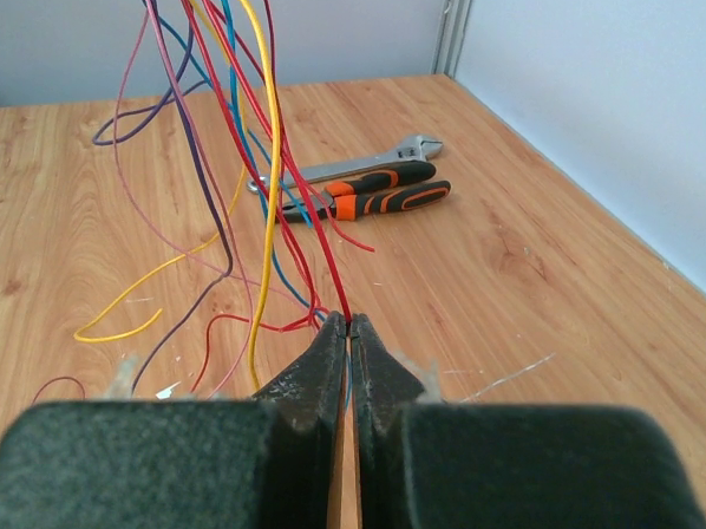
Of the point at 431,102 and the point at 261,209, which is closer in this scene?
the point at 261,209

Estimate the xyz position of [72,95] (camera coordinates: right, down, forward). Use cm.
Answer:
(-39.7, -24.0, 64.1)

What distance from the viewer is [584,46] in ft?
1.77

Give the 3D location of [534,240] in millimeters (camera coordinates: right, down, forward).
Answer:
(186, -25, 471)

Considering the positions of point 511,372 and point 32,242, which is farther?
point 32,242

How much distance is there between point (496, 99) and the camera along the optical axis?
71.3 centimetres

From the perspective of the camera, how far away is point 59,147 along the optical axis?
52.9 cm

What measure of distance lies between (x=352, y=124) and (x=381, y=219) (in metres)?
0.20

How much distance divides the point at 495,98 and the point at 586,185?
0.22 meters

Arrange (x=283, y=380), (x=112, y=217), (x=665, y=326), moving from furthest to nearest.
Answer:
(x=112, y=217)
(x=665, y=326)
(x=283, y=380)

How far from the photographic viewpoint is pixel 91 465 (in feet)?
0.10

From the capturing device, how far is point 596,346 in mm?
377

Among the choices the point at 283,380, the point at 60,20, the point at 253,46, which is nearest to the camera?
the point at 283,380

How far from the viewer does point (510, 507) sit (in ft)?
0.10

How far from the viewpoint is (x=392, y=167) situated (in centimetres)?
50.7

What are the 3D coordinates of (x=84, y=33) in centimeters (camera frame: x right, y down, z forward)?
(-35.5, -30.5, 59.8)

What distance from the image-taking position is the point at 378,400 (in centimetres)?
7.9

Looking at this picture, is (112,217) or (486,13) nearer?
(112,217)

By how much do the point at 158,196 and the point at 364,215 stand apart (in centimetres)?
21.5

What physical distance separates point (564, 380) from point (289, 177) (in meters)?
0.34

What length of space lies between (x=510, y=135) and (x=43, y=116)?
24.19 inches

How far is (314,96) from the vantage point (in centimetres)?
67.3

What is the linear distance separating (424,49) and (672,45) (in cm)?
41.0
